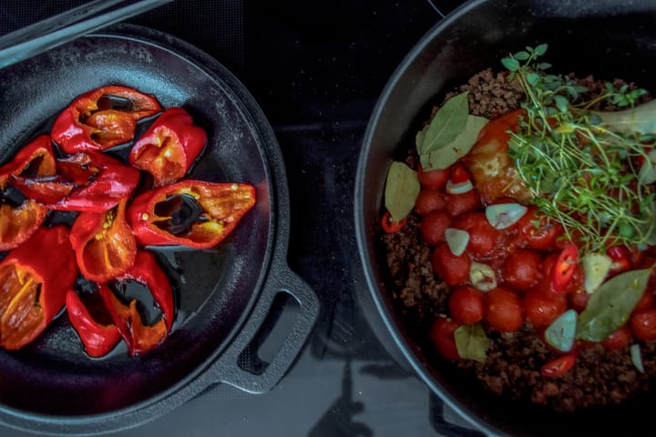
What width must the gripper clear to close on the thyme sprig at (579, 157)? Use millimeters. Just the number. 88
Check whether the blanched tomato at (450, 266) measures more than 50mm from side to side. No.
the red pepper half at (189, 213), width
Use millimeters. Just the number. 44
How far from the camera would you say the blanched tomato at (450, 266) is? Use millimeters. Just the number. 531
Next: overall length of the thyme sprig at (579, 157). Use millimeters. Just the number. 129
I'd like the real length of the red pepper half at (189, 213), please. Use millimeters. Just the number. 83
How far is the thyme sprig at (579, 157) from the blanched tomato at (450, 266)? Use millimeters. Just the number. 99
